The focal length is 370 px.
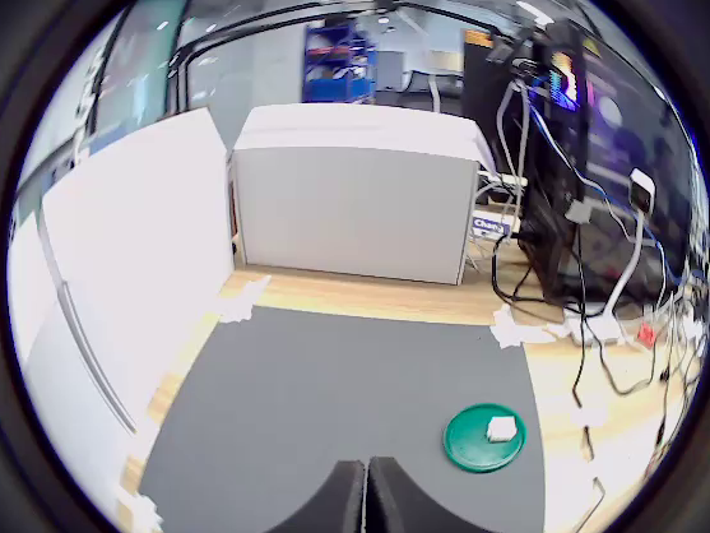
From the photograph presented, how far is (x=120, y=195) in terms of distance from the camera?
0.263 metres

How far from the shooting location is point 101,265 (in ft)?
0.788

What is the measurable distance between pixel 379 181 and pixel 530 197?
0.286m

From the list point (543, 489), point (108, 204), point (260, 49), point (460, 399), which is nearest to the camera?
point (543, 489)

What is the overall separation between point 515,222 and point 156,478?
741 mm

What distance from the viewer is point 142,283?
0.316m

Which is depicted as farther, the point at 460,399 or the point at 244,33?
the point at 244,33

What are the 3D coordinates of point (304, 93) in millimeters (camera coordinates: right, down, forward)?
(-627, -2096, 3846)

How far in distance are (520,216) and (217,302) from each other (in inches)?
21.44

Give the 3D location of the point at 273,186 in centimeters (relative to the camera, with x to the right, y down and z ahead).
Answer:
(-11.6, -11.3, 49.5)

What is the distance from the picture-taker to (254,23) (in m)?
0.398

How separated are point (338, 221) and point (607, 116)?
1.502 ft

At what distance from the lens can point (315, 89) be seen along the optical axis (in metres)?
3.813

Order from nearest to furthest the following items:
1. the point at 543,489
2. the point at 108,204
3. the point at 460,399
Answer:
the point at 543,489, the point at 108,204, the point at 460,399

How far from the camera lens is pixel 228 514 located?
0.672 ft

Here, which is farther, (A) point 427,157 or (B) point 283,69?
(B) point 283,69

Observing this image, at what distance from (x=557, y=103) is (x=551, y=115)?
0.118 ft

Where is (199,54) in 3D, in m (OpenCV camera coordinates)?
(-0.268, -0.364, 0.422)

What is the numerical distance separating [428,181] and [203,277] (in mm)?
328

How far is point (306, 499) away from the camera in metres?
0.235

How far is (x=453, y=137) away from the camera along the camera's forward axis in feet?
1.421

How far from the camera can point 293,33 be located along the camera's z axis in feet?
11.096

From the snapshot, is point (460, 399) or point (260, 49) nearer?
point (460, 399)
